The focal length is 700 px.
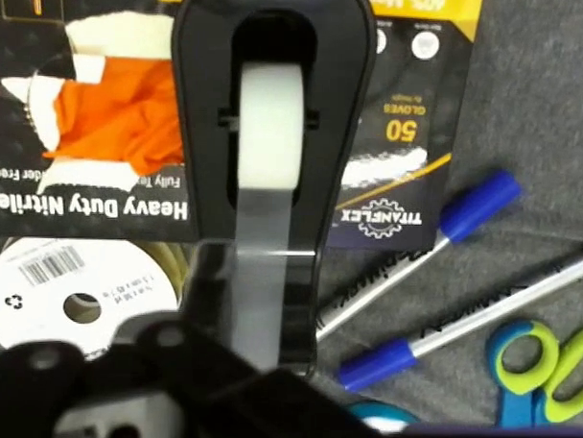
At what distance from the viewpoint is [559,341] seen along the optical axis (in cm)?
42.6

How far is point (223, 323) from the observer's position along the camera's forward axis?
129mm

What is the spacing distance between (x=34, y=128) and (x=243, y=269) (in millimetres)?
109

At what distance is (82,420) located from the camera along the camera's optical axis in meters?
0.108

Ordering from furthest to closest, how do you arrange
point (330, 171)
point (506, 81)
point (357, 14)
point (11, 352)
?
point (506, 81) → point (330, 171) → point (357, 14) → point (11, 352)

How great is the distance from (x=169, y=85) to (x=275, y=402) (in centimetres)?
21.0

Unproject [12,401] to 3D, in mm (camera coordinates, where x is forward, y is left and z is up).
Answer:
(98, 38, -25)

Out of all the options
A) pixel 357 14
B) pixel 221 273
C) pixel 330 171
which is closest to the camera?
pixel 221 273

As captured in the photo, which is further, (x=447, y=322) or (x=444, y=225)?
(x=447, y=322)

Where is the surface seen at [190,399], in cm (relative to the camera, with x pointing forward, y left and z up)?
(10.1, 1.4, -2.5)

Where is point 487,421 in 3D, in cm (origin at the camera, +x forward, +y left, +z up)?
(45.2, -12.5, -12.9)

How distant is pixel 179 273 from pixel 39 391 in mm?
283

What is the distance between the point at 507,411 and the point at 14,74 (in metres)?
0.341

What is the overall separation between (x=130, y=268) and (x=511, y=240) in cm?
20.7

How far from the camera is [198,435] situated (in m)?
0.102

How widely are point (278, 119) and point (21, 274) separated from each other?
0.206 metres

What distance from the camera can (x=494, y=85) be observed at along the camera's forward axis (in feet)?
1.138

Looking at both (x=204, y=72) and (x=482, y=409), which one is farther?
(x=482, y=409)

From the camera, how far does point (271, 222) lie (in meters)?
0.250

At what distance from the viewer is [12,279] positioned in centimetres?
36.6

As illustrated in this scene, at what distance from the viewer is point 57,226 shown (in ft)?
1.024

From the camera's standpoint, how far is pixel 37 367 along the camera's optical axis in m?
0.104

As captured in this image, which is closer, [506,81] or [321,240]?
[321,240]
